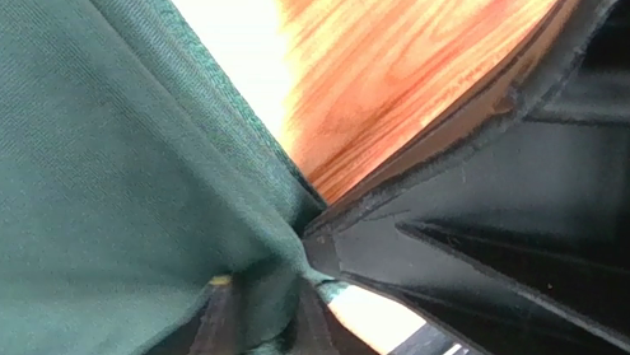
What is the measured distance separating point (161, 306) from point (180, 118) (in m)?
0.052

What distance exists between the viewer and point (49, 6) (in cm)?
10.8

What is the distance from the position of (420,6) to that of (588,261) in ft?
0.240

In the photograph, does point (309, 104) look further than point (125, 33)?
Yes

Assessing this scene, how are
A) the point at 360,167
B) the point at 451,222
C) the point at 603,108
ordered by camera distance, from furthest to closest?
the point at 360,167
the point at 451,222
the point at 603,108

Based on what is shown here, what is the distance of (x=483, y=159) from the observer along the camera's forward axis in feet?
0.303

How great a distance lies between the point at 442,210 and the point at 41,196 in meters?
0.088

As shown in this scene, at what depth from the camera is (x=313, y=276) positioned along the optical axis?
0.494 feet

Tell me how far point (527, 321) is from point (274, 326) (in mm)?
65

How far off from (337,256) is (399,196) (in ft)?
0.096

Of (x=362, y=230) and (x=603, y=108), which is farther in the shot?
(x=362, y=230)

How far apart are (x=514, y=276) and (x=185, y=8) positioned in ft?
0.283

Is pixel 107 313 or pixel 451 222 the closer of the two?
pixel 451 222

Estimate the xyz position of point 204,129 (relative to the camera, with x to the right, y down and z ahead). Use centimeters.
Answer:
(-2.6, -1.1, 12.7)

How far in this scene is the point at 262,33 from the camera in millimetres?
128

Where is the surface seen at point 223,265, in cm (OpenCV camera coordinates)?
(-2.4, 2.3, 14.2)

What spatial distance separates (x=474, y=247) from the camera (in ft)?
0.342

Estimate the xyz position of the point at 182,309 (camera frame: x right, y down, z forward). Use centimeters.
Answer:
(-3.6, 3.6, 14.3)

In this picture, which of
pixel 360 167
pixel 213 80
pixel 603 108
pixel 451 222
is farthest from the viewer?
pixel 360 167

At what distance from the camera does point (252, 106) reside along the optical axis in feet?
0.437

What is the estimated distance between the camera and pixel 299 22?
13.0 centimetres

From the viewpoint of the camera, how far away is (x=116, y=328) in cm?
13.9

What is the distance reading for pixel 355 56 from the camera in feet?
0.451
